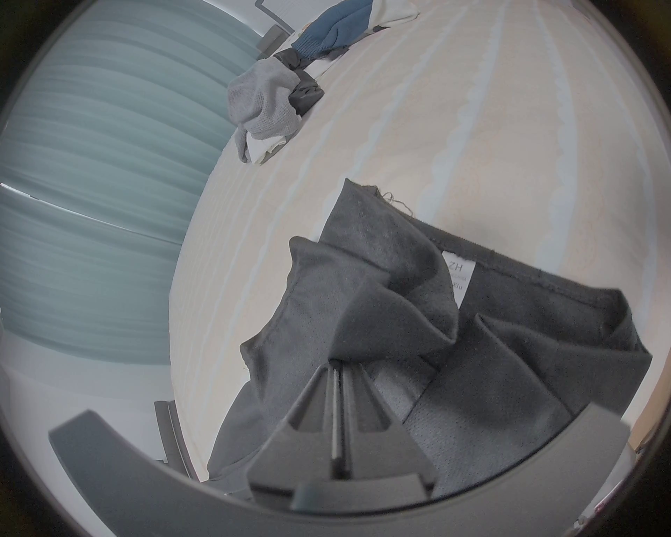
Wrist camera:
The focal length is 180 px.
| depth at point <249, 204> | 27.7 cm. |
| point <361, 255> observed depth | 12.9 cm. |
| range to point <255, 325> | 19.4 cm. |
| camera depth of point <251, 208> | 26.7 cm. |
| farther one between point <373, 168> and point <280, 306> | Point <280, 306>. |
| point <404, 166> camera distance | 12.1 cm. |
